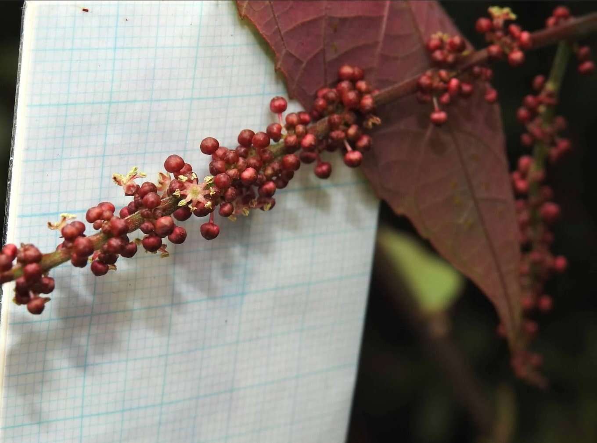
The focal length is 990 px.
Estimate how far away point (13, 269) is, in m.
0.070
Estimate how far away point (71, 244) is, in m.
0.072
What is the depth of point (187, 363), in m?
0.083
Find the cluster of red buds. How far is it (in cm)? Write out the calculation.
Position in the image: (537, 214)
Edges: (525, 376), (541, 76)
Apparent size = sqrt((541 - 525)^2 + (376 - 76)^2) = 300 px
Physical size: about 2.9 cm
Distance from the camera = focal length * physical size / apparent size = 990 * 2.9 / 300 = 9.6 cm
